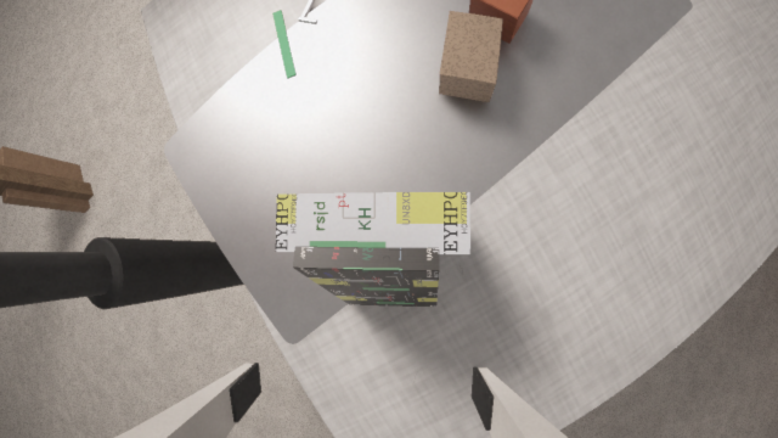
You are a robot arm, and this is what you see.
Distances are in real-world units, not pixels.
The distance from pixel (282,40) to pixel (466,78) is 8.3 inches.
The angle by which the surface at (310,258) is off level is 16 deg.
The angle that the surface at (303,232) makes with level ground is 0 deg.
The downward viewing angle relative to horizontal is 82 deg.
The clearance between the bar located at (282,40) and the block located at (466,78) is 5.9 inches.
